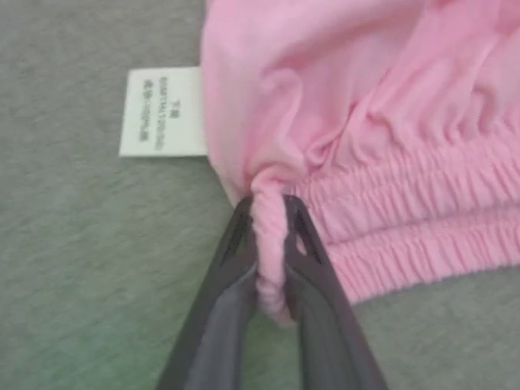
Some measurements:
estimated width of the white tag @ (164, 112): 2.2 centimeters
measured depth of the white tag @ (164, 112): 10.5 centimeters
